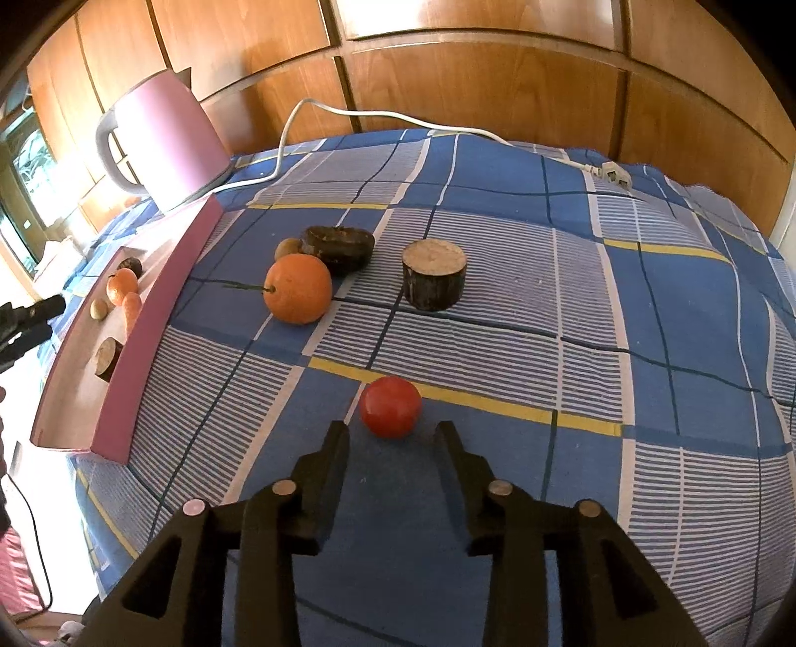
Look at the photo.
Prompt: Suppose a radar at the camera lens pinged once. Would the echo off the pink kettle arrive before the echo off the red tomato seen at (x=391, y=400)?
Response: No

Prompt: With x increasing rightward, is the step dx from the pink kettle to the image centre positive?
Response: Yes

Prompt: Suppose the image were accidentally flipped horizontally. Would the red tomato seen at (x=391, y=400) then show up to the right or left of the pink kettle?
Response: Left

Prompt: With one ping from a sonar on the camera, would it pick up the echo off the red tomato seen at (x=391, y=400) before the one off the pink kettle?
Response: Yes

